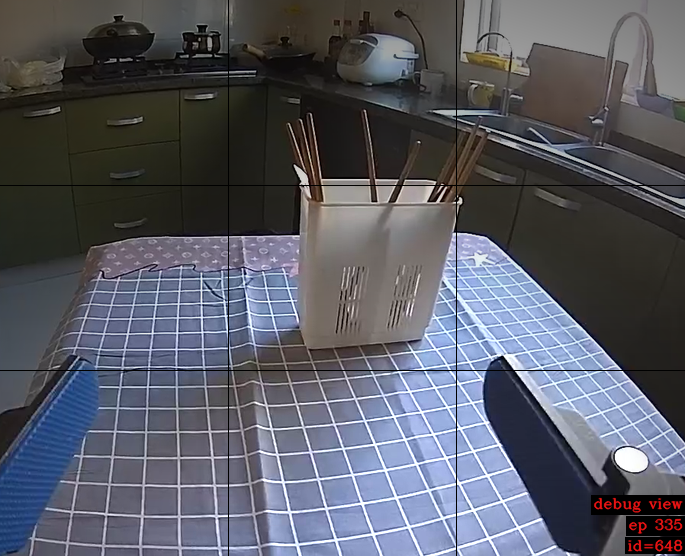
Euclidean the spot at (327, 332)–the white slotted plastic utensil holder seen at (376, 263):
3.4 inches
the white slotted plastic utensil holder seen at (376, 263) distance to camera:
16.8 inches
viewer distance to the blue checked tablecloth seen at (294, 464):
13.4 inches
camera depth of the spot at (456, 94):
68.9 inches
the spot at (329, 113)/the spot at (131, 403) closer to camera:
the spot at (131, 403)
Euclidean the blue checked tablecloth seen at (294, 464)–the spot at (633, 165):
49.7 inches
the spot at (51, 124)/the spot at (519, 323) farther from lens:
the spot at (51, 124)
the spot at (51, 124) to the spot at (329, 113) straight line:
41.3 inches
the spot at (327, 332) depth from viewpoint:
18.0 inches
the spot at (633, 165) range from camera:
44.7 inches
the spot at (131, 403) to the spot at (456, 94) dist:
68.6 inches
